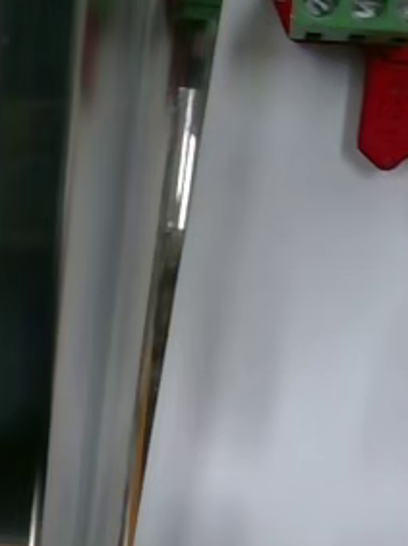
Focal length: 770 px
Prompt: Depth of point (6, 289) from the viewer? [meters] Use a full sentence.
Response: Seen from the camera, point (6, 289) lies at a depth of 0.079 meters.

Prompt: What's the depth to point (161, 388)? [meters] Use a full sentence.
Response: Point (161, 388) lies at roughly 0.121 meters from the camera.

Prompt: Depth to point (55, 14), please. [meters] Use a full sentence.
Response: In camera coordinates, point (55, 14) has a depth of 0.068 meters.

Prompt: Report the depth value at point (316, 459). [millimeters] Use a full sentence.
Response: The distance between the lens and point (316, 459) is 128 millimeters.

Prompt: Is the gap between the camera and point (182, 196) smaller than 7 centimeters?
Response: No.

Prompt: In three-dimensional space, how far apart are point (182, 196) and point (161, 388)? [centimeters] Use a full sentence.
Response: The Euclidean distance from point (182, 196) to point (161, 388) measures 3.1 centimeters.

